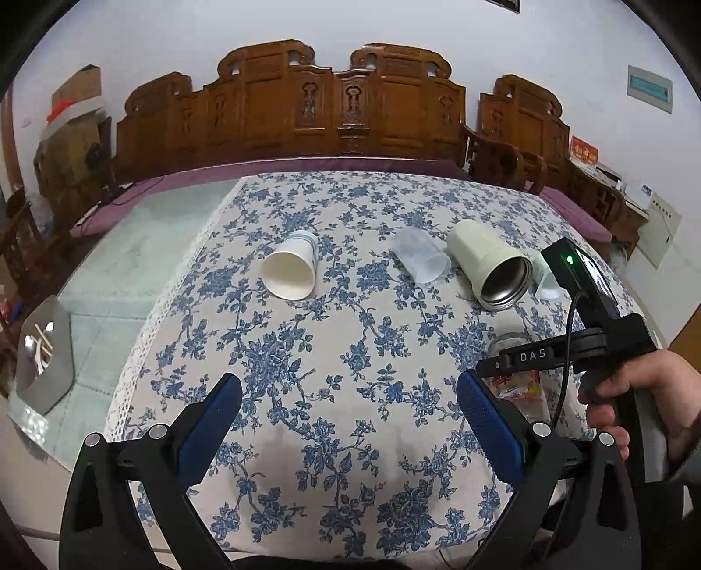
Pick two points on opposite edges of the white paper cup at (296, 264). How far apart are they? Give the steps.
Real size ≈ 6.8 cm
Opposite edges: (262, 261), (316, 267)
Size in the image = √((316 - 262)² + (267 - 261)²) = 54 px
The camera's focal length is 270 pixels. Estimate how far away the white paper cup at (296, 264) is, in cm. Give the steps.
Distance = focal length × real size / size in the image = 270 × 6.8 / 54 = 34.0 cm
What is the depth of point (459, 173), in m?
1.110
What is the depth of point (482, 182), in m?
1.002
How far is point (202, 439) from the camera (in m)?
0.075
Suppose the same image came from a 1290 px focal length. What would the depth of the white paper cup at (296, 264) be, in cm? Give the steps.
Distance = focal length × real size / size in the image = 1290 × 6.8 / 54 = 162.4 cm
